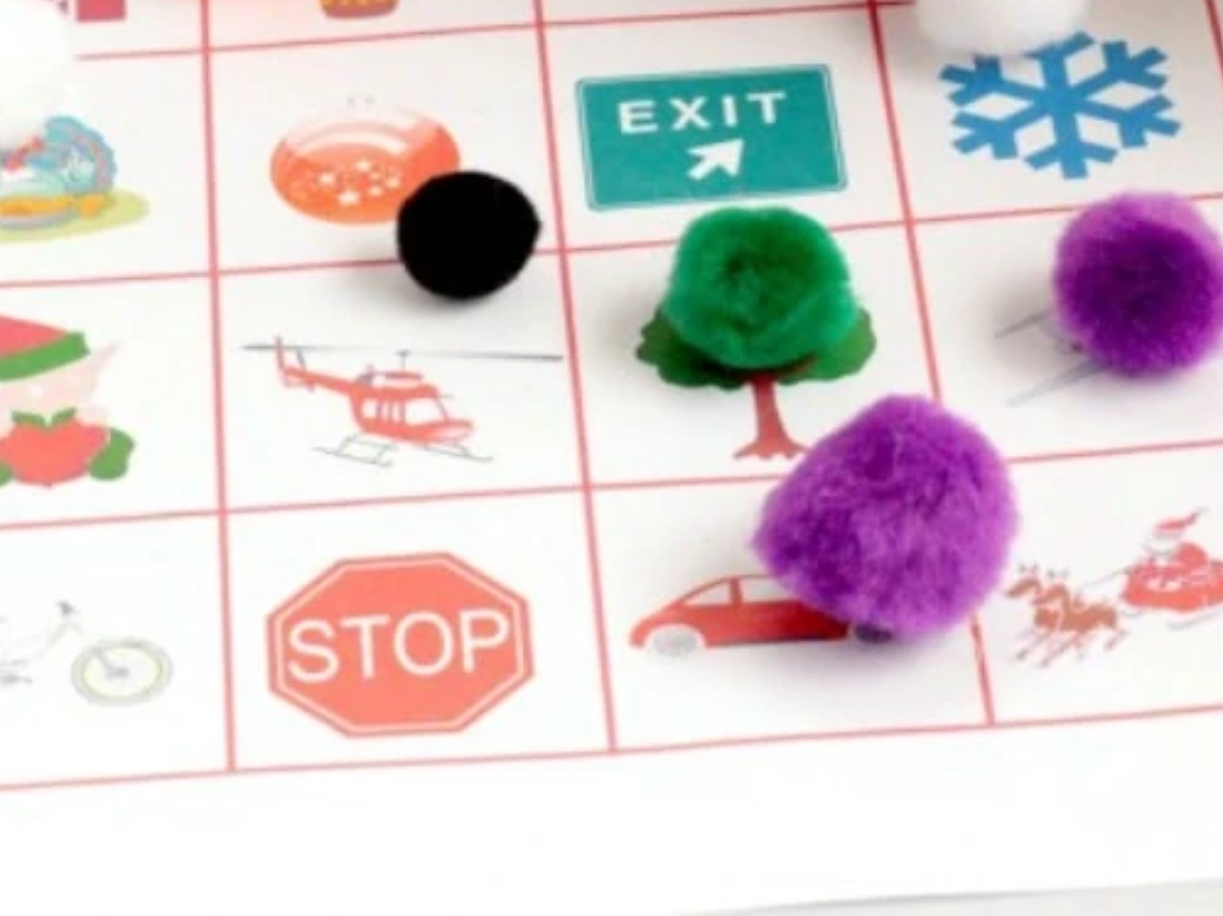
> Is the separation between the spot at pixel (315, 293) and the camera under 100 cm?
yep
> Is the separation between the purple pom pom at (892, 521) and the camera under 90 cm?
yep
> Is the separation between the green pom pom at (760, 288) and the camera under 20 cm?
nope
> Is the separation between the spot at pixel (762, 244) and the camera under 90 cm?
yep
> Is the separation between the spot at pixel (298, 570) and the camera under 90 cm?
yep
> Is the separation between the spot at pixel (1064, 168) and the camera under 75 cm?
yep
